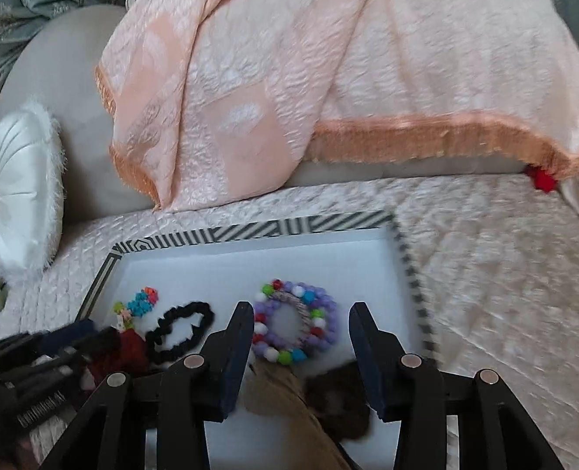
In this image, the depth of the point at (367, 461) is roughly 121 mm.
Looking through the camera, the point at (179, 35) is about 260 mm away.
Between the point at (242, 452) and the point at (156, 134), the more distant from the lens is the point at (156, 134).
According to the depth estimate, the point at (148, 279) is 282 mm from the camera.
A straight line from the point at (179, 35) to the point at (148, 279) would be 316 mm long.
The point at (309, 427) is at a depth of 115 mm.
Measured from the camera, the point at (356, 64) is 243 mm away.
